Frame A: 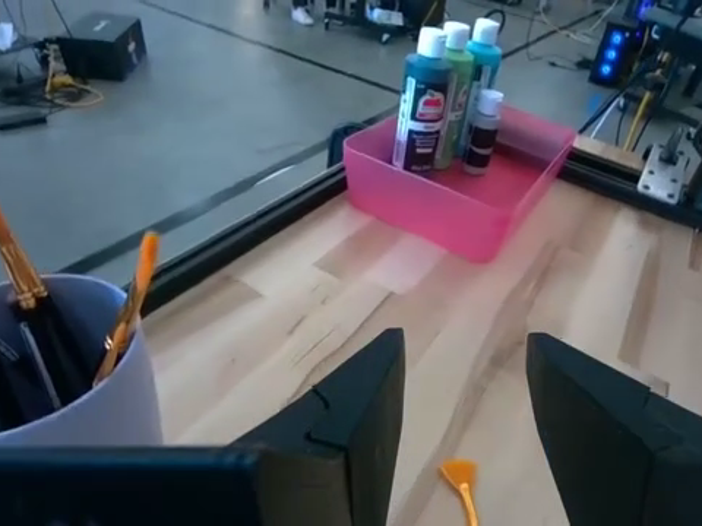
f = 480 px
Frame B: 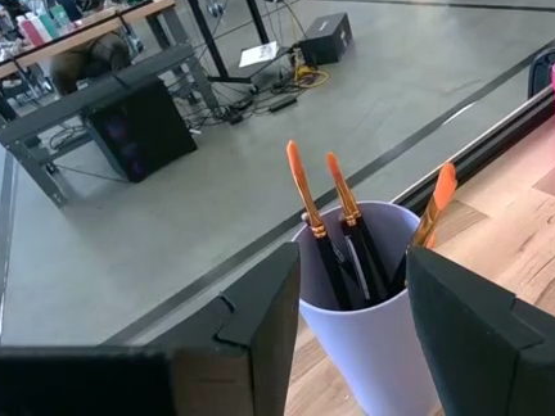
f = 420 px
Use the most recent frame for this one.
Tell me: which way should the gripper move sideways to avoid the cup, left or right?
Left
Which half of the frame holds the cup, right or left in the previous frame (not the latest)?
Left
